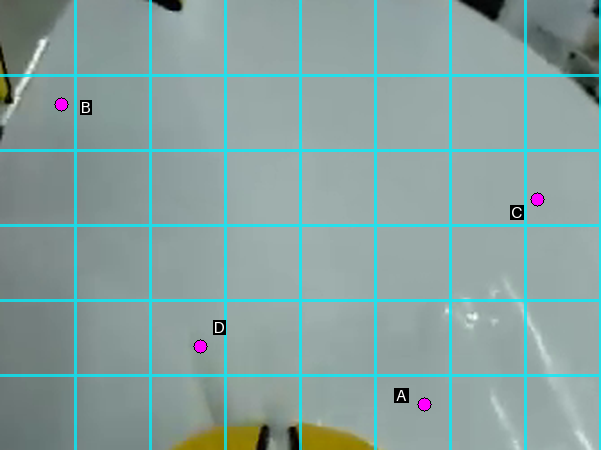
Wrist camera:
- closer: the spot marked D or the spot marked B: spot marked D
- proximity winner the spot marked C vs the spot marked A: spot marked A
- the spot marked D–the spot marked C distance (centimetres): 33.6
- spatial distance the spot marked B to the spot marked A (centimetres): 34.6
